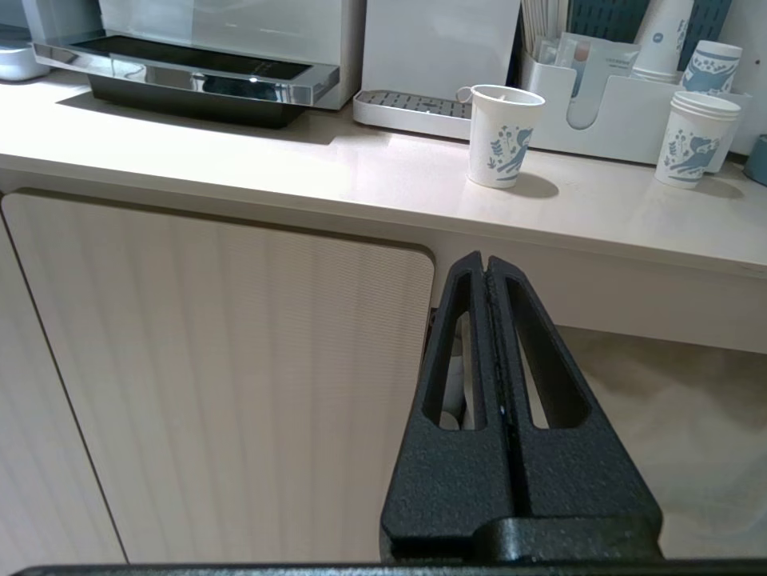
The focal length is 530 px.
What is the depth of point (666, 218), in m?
0.55
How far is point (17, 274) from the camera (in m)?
0.52
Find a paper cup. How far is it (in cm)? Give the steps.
Location: (707, 78)
Endpoints: (690, 61), (734, 75)
Apparent size = sqrt((734 - 690)**2 + (75 - 61)**2) = 46 px
Actual size ~ 5.6 cm
Depth = focal length * actual size / apparent size = 530 * 5.6 / 46 = 64.5 cm
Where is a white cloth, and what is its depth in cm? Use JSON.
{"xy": [764, 437], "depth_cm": 76.2}
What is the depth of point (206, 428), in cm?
63.6
